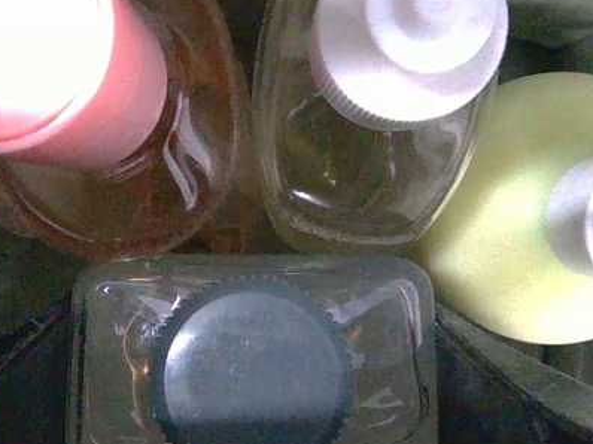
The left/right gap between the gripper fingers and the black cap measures 2 millimeters left.
